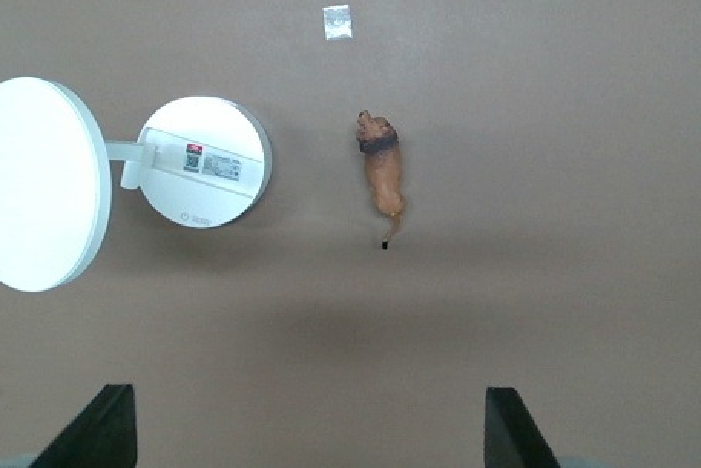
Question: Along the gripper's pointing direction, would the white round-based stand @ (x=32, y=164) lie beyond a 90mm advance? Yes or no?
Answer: Yes.

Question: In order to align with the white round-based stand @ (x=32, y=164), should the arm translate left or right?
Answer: Left.

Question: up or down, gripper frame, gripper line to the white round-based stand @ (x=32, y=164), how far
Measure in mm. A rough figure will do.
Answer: 54mm up.

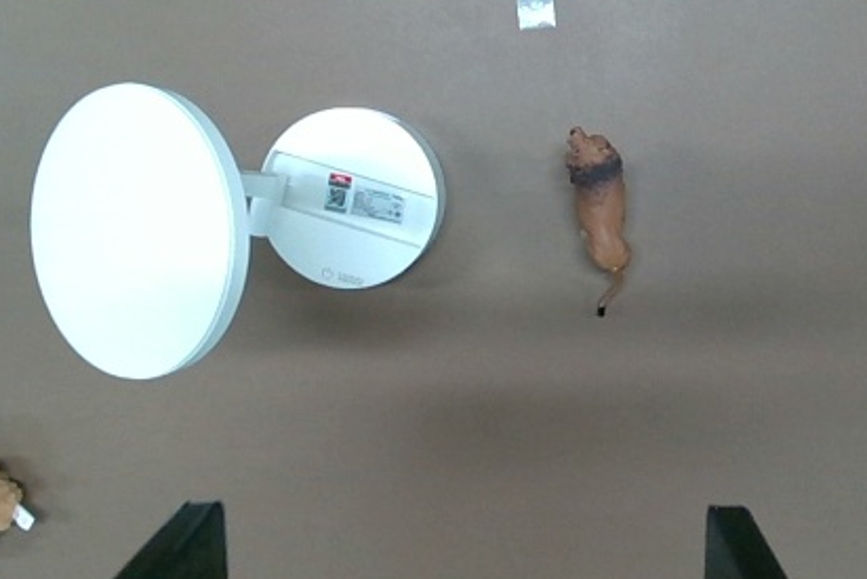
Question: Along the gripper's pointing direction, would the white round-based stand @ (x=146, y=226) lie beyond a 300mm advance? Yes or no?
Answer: No.

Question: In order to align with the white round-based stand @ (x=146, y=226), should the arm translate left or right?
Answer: Left.

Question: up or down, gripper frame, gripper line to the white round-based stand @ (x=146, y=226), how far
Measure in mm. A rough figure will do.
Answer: 44mm up.

